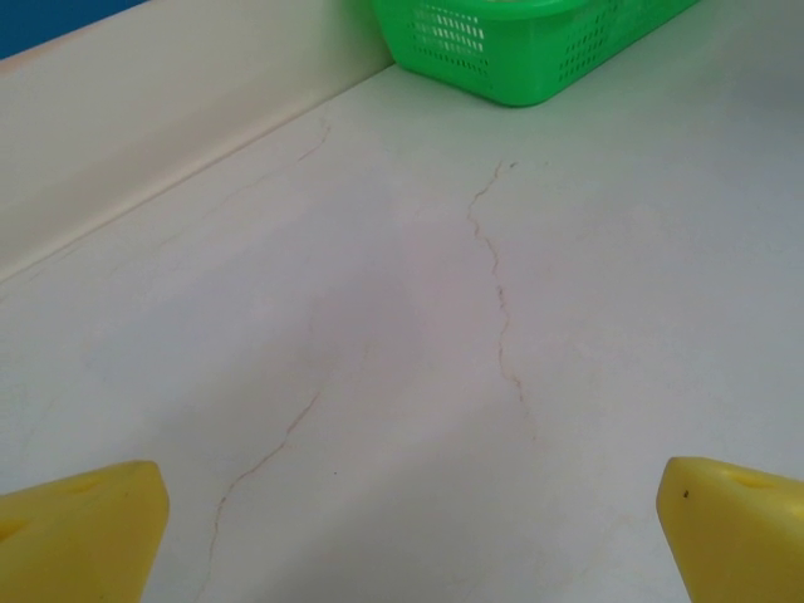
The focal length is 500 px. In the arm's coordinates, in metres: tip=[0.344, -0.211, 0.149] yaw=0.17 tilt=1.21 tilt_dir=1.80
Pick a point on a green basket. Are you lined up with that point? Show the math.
Green basket: at (515, 53)
Where the gripper would land if it went straight down: below the picture
Error right in the picture: about 0.076 m
Error up in the picture: about 0.359 m
Picture right, in the arm's axes = (cos(yaw), sin(yaw)) = (cos(0.17), sin(0.17)) = (0.986, 0.169)
Picture up, in the arm's axes = (-sin(yaw), cos(yaw)) = (-0.169, 0.986)
Move = error right * picture right + error up * picture up = 0.076 * (0.986, 0.169) + 0.359 * (-0.169, 0.986) = (0.014, 0.367) m
New position = tip + move = (0.344, -0.211) + (0.014, 0.367) = (0.358, 0.156) m
Length of the move = sqrt(0.014^2 + 0.367^2) = 0.367 m
Lined up (within 0.02 m)? 0.367 >= 0.02, so no
